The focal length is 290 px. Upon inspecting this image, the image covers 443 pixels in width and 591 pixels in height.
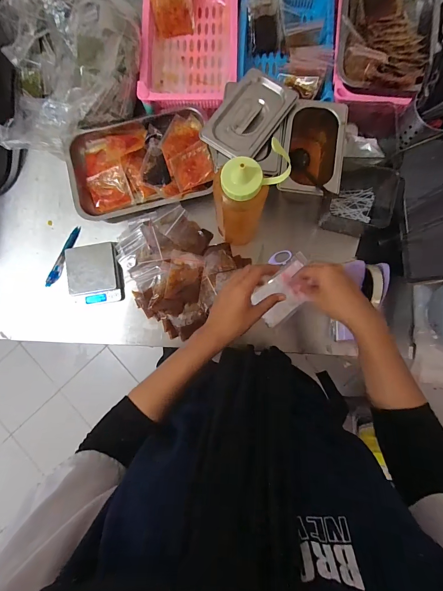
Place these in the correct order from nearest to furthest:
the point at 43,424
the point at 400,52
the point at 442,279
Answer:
the point at 442,279
the point at 400,52
the point at 43,424

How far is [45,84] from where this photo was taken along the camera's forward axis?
22.14 inches

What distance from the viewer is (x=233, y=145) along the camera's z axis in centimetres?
50.1

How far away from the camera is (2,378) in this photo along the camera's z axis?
1400mm

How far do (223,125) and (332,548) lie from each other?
57.0cm

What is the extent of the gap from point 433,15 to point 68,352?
65.20 inches

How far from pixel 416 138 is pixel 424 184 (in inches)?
6.76

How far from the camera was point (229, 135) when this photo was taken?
1.653 feet

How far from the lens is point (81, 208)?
59.2cm

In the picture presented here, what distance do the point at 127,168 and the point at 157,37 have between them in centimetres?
29.9

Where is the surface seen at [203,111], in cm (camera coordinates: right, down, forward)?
(-3.8, -38.9, 60.8)

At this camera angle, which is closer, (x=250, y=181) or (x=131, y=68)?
(x=250, y=181)

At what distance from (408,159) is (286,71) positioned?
1.118 ft

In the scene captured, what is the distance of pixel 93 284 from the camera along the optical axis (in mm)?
583

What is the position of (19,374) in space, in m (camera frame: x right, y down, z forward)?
(-0.991, 0.386, 1.403)

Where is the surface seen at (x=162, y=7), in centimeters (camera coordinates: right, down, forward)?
(-12.2, -59.8, 59.5)

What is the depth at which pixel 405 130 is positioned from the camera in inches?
20.32

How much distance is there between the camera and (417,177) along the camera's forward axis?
0.652 metres

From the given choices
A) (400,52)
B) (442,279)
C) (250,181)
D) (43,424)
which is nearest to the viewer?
(250,181)

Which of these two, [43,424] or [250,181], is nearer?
[250,181]

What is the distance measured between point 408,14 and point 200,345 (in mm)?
753

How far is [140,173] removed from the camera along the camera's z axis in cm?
60.1

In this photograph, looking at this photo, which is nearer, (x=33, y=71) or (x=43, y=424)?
(x=33, y=71)
